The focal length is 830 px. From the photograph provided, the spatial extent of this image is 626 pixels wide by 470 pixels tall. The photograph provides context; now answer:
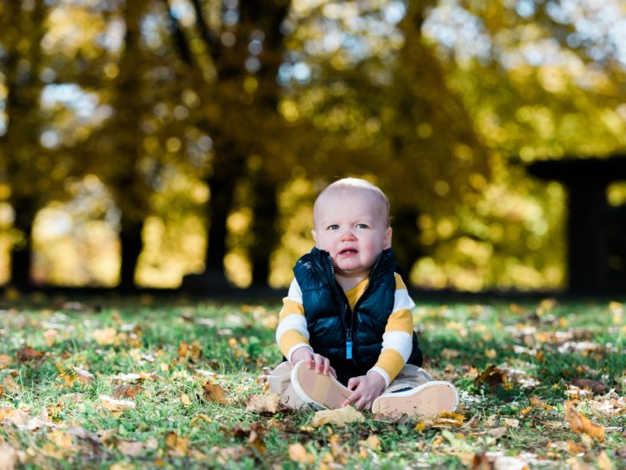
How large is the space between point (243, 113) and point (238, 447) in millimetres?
8877

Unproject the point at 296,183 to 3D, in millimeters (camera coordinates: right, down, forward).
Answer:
(-301, -958, 15461)

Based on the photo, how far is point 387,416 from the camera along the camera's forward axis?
3359 mm

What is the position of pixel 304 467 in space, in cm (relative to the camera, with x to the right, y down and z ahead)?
(-3, 75, 268)

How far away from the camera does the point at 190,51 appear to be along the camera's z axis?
12596 millimetres

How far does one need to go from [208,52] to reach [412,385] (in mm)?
9838

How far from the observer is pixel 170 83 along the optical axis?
1171cm

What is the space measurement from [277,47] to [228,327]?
7.12 m

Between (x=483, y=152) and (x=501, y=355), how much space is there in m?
7.75

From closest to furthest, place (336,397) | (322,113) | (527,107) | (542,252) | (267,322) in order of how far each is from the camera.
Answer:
(336,397)
(267,322)
(322,113)
(527,107)
(542,252)

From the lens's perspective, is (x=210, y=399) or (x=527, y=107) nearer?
(x=210, y=399)

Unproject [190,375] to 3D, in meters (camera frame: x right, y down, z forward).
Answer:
(-0.61, 0.70, 4.13)

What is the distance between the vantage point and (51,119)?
1279cm

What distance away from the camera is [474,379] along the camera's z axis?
426 cm

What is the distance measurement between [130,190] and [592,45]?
307 inches

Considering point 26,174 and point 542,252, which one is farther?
point 542,252

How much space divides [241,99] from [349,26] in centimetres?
249

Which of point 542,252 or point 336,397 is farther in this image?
point 542,252

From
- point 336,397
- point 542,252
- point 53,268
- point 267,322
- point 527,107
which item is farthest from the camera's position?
point 53,268

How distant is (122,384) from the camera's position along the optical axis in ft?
13.0

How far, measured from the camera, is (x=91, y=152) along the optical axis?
11.6 m

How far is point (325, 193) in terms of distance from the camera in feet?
12.3

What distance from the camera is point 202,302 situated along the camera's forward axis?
8.93 meters
